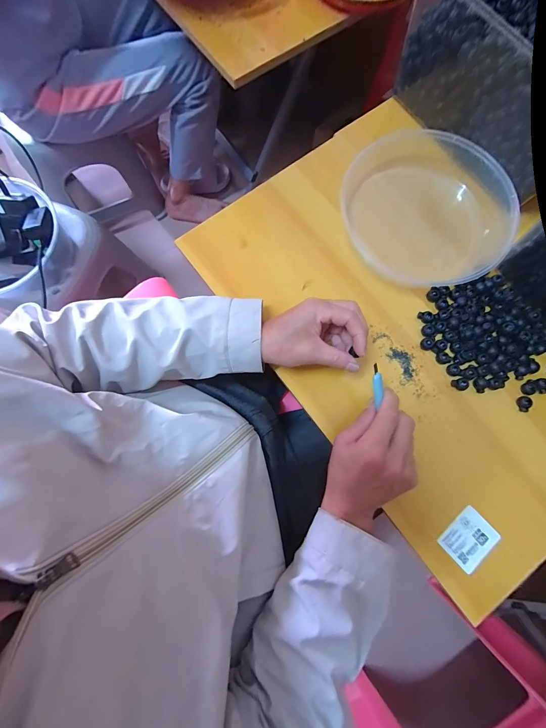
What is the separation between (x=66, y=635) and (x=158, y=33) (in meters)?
0.972

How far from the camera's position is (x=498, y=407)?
1.272 feet

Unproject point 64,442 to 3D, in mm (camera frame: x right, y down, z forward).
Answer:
(-172, 65, 253)

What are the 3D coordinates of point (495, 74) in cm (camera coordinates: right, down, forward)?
(26.7, -34.7, 36.6)

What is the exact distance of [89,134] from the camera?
686 millimetres

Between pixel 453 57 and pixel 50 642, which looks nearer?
pixel 50 642

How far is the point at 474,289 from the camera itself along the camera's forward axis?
0.407 m

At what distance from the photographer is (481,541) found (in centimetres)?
35.5

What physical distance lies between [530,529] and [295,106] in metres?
1.000

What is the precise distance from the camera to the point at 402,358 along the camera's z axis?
0.400m

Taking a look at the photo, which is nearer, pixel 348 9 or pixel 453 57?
pixel 453 57

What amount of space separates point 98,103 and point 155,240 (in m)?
0.451

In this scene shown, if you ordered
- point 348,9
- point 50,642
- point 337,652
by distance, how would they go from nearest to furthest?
point 50,642 → point 337,652 → point 348,9

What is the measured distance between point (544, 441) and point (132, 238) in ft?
3.824

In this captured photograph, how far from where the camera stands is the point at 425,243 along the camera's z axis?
1.455ft

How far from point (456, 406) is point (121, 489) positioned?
1.292 feet

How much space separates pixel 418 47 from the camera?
420 millimetres

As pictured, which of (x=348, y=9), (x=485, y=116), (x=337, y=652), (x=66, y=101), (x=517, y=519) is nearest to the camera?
(x=337, y=652)

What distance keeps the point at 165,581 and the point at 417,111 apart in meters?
0.678

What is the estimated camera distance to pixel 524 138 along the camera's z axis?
0.381 metres

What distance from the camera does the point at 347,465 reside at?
31.8 cm

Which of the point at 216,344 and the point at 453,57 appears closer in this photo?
the point at 216,344

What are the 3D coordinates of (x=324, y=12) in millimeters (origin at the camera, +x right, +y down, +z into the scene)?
(87, -594, 516)
